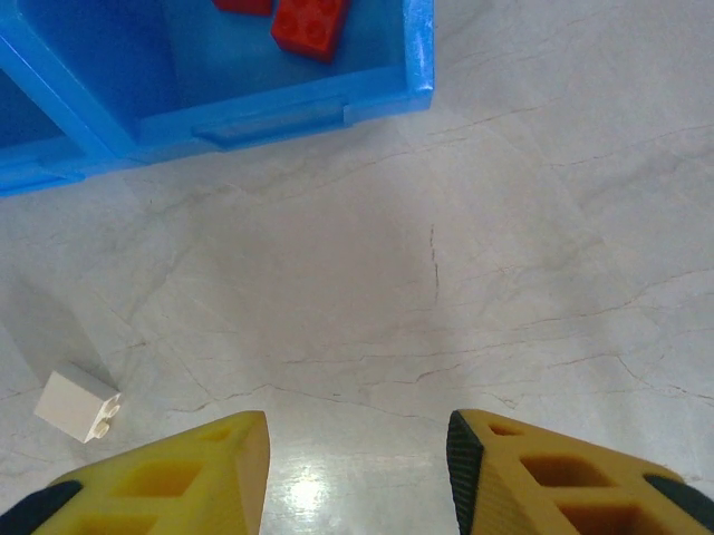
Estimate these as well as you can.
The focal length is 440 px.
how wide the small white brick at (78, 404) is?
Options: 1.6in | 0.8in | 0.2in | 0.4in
1.6in
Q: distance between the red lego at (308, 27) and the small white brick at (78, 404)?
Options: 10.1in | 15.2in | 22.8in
10.1in
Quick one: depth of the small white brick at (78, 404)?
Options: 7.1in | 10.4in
10.4in
